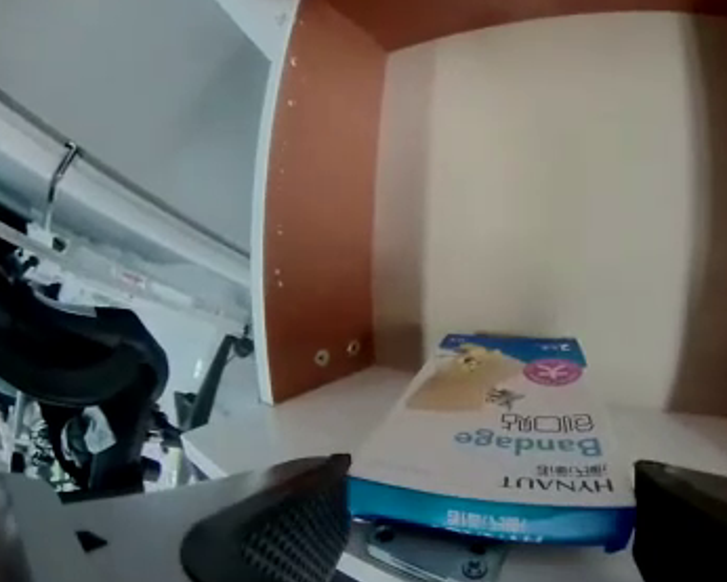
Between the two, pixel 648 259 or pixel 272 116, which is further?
pixel 272 116

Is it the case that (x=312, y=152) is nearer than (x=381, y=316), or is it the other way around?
(x=312, y=152)

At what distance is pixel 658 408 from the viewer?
130 mm

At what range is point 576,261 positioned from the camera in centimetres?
16.2

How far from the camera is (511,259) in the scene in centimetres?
18.9

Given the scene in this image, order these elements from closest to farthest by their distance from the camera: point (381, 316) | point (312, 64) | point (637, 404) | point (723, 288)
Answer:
1. point (723, 288)
2. point (637, 404)
3. point (312, 64)
4. point (381, 316)

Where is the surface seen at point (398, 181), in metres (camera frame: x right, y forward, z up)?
(0.024, 0.242, 0.084)

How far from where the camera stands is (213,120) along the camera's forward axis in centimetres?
48.3

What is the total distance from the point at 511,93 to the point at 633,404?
0.23 m

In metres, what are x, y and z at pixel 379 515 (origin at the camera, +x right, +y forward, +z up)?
(0.000, 0.076, -0.059)

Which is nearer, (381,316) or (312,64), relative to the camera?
(312,64)

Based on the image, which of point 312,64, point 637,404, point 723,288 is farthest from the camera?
point 312,64

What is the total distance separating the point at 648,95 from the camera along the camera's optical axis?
0.12 meters

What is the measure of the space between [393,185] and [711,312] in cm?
23.9

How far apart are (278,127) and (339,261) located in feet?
0.32

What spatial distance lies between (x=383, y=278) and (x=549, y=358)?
157mm

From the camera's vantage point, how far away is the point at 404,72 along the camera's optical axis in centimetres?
23.5

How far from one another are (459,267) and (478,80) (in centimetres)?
13.9

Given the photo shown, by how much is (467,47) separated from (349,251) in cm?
17.9

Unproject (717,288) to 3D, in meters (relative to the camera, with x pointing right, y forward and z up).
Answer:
(0.195, 0.105, 0.003)

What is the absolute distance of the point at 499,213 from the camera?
19.3 centimetres

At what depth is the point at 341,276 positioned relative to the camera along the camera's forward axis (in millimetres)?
238

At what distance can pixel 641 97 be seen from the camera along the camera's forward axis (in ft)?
0.41
